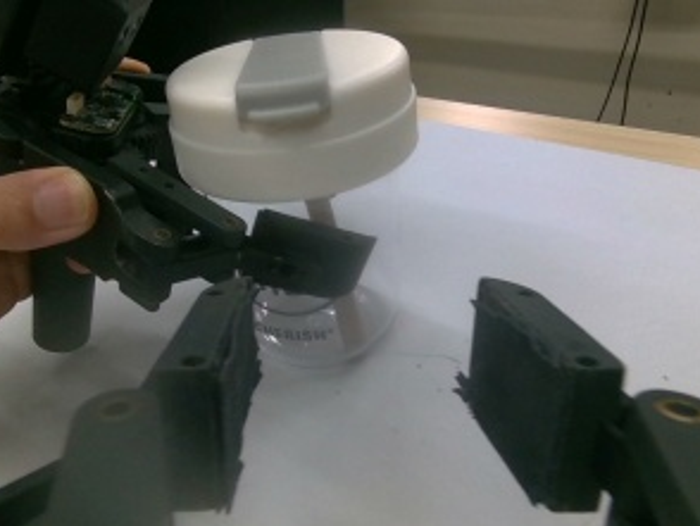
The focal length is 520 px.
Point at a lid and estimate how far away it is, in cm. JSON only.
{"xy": [291, 124], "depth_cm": 13.9}
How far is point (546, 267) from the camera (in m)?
0.249
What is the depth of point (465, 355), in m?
0.211
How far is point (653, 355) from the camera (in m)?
0.199
